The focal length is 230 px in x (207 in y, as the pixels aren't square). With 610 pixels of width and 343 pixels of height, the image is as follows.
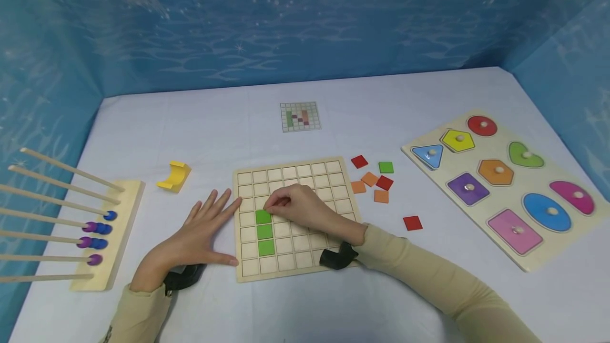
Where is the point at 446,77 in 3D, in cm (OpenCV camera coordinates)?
(36.3, -25.1, 54.7)

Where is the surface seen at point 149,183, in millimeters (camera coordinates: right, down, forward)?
(-295, 28, 454)

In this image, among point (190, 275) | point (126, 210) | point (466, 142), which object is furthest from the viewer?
point (466, 142)

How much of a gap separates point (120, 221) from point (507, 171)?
0.724 meters

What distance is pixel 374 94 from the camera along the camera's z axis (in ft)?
1.770

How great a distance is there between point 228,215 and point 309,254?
0.525 ft

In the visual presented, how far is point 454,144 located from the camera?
0.458m

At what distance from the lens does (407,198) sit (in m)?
0.417

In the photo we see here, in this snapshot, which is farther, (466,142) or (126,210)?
(466,142)

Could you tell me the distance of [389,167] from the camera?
446 mm

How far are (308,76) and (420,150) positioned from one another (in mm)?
323

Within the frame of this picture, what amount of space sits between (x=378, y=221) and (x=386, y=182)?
0.086 metres

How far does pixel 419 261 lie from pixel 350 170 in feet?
0.677

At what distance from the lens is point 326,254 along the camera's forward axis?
1.169 ft

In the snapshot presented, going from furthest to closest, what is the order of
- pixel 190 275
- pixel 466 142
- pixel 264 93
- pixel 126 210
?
pixel 264 93 > pixel 466 142 > pixel 126 210 > pixel 190 275

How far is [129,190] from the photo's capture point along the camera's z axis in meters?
0.434

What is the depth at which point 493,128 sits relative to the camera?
47.1cm

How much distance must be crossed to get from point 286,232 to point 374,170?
0.703 feet

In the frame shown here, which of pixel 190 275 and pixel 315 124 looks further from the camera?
pixel 315 124

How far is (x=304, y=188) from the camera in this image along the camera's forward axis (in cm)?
37.4

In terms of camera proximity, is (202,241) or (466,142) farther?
(466,142)

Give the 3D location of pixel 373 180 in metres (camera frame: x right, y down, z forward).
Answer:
(0.149, 0.020, 0.437)

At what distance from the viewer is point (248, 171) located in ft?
1.490
